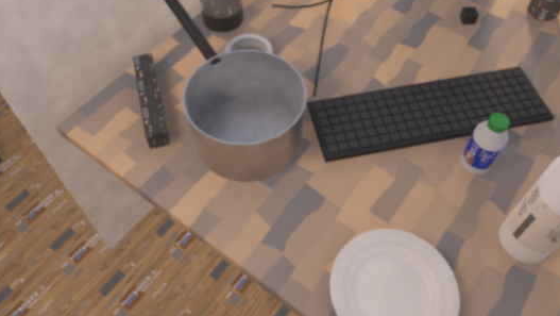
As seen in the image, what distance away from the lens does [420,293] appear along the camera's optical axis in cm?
73.9

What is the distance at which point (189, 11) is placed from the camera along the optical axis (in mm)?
1266

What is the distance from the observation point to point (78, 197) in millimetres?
1305

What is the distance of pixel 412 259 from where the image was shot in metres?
0.763

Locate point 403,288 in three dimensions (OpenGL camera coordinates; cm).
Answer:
(18.0, -18.9, -74.2)

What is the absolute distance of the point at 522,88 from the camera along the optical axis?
36.79 inches

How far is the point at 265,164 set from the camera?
2.642 feet

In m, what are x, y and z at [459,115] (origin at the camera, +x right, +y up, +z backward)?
(0.327, 0.078, -0.897)

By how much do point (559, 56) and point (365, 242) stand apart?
1.969 ft

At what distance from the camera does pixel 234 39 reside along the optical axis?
0.993 metres

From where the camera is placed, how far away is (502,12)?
107.2cm

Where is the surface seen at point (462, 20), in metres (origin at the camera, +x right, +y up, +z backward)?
(0.394, 0.296, -1.047)

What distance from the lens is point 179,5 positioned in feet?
2.886
